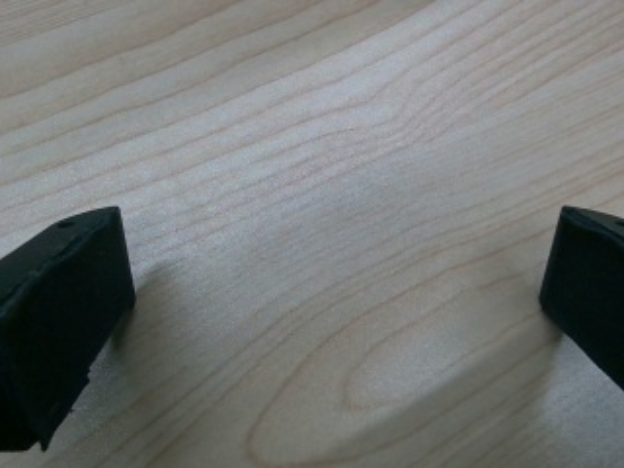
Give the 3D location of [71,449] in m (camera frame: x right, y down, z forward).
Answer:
(-0.049, 0.044, 0.085)

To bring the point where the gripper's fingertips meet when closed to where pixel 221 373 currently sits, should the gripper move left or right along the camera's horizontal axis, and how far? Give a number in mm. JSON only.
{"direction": "left", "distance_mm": 29}

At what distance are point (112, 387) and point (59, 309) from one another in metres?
0.034

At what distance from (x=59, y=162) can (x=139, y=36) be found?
4.6 centimetres

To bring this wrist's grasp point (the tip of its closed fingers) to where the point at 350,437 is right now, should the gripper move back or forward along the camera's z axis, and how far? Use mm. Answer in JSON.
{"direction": "back", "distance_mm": 24}

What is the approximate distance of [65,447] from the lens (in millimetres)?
85

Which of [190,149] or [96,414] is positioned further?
[190,149]

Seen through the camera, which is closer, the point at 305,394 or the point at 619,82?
the point at 305,394

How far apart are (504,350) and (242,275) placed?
2.44 inches

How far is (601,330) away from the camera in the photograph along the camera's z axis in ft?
0.242

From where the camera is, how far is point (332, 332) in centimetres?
9.6

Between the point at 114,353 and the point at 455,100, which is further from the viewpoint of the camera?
the point at 455,100

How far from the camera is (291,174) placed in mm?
110

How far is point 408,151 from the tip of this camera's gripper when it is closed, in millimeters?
30

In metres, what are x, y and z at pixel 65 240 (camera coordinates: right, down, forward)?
(-0.041, 0.001, 0.070)

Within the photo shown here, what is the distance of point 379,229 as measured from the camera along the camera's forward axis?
10.5cm

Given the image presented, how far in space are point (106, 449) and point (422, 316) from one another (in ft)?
0.239

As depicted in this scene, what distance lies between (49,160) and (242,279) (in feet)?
0.200

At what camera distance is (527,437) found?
89 mm

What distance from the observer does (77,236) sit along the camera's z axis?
0.071m

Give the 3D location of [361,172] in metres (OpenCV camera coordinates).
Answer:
(0.013, -0.016, 0.111)

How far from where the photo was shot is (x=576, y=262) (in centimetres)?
7.8

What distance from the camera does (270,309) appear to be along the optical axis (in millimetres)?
97

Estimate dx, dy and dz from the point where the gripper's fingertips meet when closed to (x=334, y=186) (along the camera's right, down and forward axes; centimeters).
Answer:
(-0.3, -1.4, -0.2)

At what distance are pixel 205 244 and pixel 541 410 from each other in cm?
8.4
